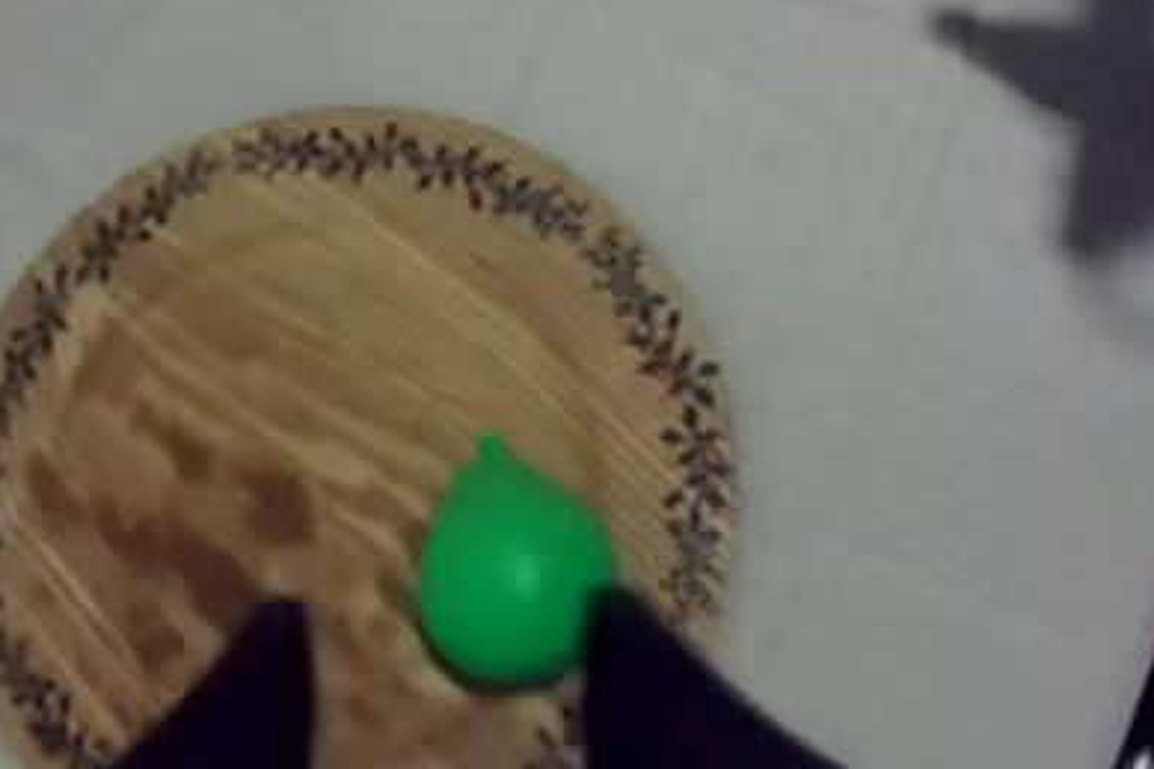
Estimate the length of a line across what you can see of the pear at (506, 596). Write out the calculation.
Real span ~ 8.2 cm
Edges: (469, 686), (554, 480)
Apparent span = sqrt((554 - 469)**2 + (686 - 480)**2) = 223 px
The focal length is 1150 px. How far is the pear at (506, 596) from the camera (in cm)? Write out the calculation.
Depth = focal length * real span / apparent span = 1150 * 8.2 / 223 = 42.3 cm
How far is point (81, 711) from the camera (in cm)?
44.2
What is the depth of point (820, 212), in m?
0.445
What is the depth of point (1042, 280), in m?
0.410
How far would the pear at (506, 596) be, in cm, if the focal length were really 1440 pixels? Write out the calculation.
Depth = focal length * real span / apparent span = 1440 * 8.2 / 223 = 53.0 cm
